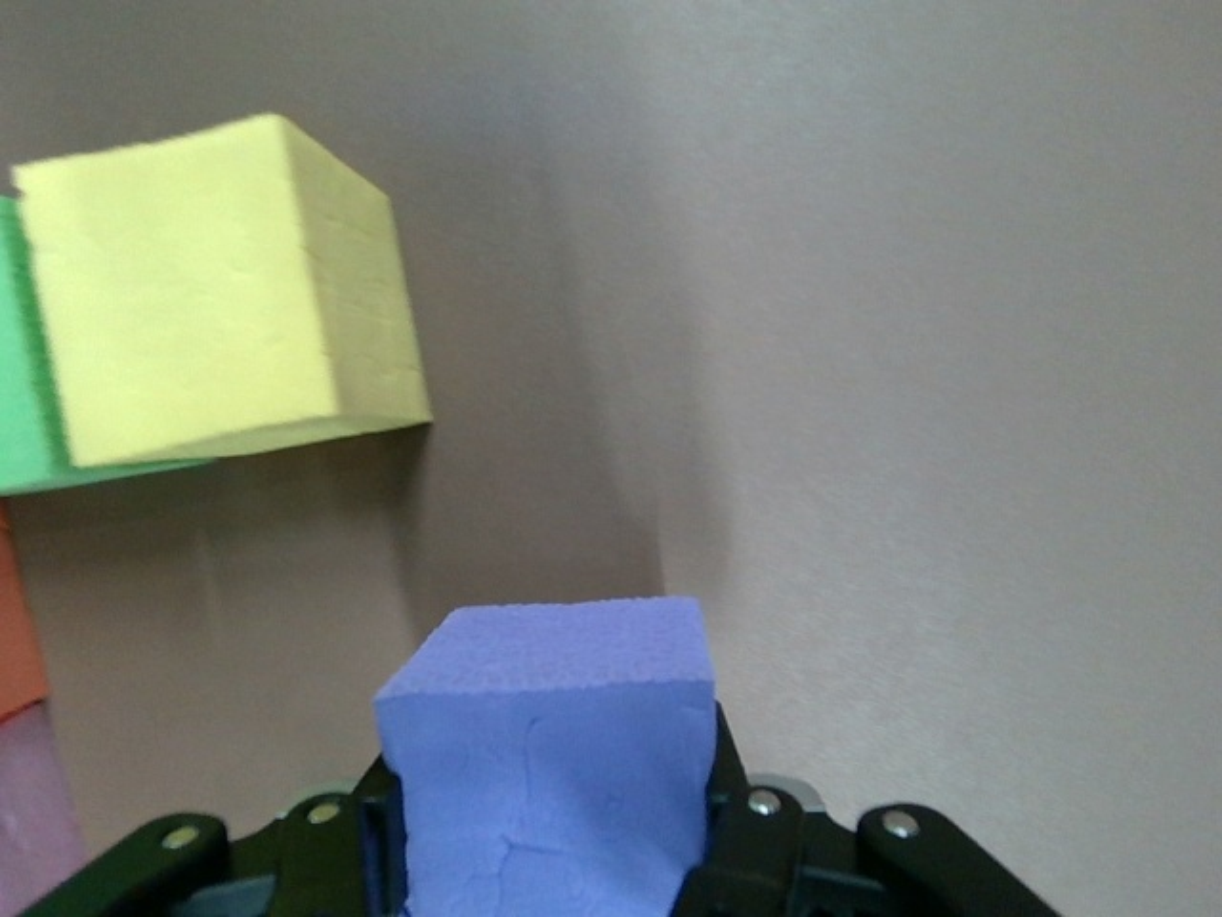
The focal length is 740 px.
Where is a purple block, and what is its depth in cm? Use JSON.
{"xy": [548, 730], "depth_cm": 12.2}
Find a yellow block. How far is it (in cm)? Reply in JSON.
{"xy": [218, 272], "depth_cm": 15.1}
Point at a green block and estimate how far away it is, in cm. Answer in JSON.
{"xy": [35, 463], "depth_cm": 15.6}
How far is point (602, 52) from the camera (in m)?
0.20
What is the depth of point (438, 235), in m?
0.21
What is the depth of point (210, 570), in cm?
21.9
